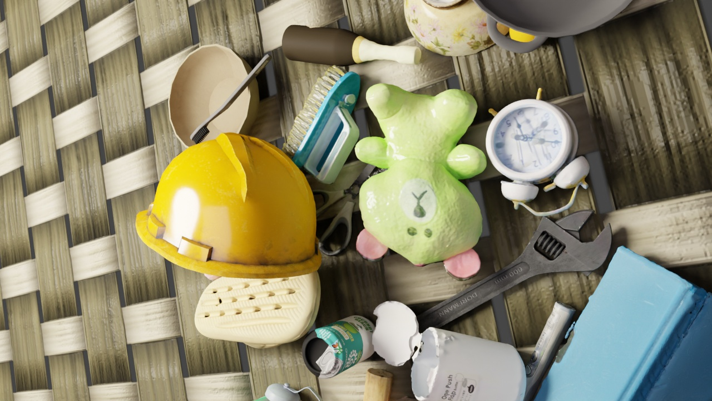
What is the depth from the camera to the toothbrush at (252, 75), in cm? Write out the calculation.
Edge pixels: (267, 54), (193, 141)
Real span across the view: about 15.1 cm
Span in the image = sqrt((267 - 193)^2 + (141 - 54)^2) = 114 px
Focal length: about 510 px
Distance = focal length * real span / span in the image = 510 * 15.1 / 114 = 67.6 cm
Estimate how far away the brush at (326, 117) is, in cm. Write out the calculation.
Edge pixels: (357, 74), (303, 169)
Real span across the view: about 13.6 cm
Span in the image = sqrt((357 - 303)^2 + (169 - 74)^2) = 109 px
Distance = focal length * real span / span in the image = 510 * 13.6 / 109 = 63.6 cm
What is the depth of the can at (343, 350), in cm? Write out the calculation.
Edge pixels: (304, 363), (374, 325)
Real span across the view: about 9.3 cm
Span in the image = sqrt((374 - 304)^2 + (363 - 325)^2) = 80 px
Distance = focal length * real span / span in the image = 510 * 9.3 / 80 = 59.3 cm
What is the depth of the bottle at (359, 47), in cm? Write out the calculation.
Edge pixels: (282, 42), (421, 55)
Real span across the view: about 17.3 cm
Span in the image = sqrt((421 - 282)^2 + (55 - 42)^2) = 140 px
Distance = focal length * real span / span in the image = 510 * 17.3 / 140 = 63.0 cm
